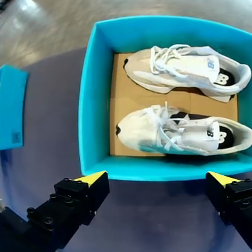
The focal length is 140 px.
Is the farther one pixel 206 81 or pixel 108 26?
pixel 108 26

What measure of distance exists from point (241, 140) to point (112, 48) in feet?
1.26

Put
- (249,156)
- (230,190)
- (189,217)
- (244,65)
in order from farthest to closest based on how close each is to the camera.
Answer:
(189,217)
(249,156)
(244,65)
(230,190)

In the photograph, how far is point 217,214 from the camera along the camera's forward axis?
294 mm

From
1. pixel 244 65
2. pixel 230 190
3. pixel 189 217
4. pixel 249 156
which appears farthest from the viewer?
pixel 189 217

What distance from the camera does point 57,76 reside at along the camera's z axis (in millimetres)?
403

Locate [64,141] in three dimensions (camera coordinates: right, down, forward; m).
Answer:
(-0.194, 0.047, 0.394)

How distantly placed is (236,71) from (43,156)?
2.064ft

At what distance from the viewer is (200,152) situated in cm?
20.7

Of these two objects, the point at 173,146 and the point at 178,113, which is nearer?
the point at 173,146

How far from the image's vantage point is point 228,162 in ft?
0.69

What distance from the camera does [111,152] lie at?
0.35 metres

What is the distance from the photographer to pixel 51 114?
15.97 inches

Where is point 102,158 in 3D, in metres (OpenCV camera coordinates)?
(-0.057, 0.073, 0.304)

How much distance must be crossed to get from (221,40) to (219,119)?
18.9 cm

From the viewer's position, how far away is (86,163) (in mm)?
232

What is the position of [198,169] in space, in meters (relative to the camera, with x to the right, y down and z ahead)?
(0.125, 0.079, 0.205)

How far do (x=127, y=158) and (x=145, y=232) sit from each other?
27.8cm

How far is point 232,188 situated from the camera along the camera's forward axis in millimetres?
58

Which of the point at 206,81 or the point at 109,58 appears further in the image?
the point at 109,58

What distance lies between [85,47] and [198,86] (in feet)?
1.20

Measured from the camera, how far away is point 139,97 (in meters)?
0.34

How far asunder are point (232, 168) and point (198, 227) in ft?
0.97
